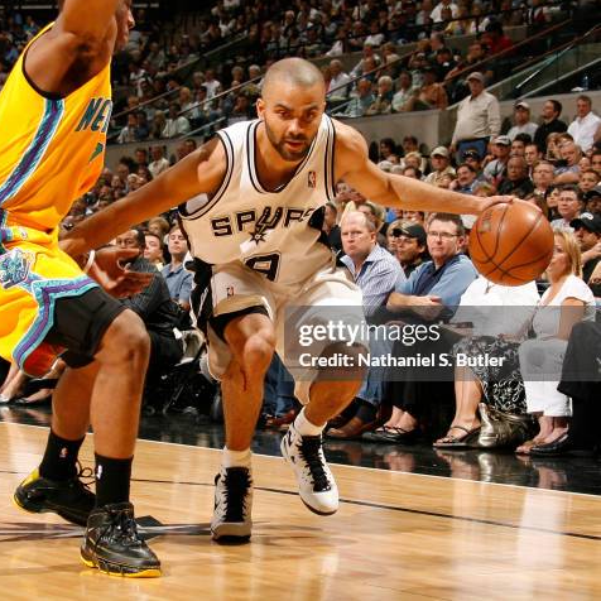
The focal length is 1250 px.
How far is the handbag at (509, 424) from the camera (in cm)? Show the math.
Endpoints: (480, 424), (533, 424)
Real span ≈ 32.1 cm
Apparent span = 533 - 480 = 53 px
Depth = focal length * real span / apparent span = 1250 * 32.1 / 53 = 757.1 cm
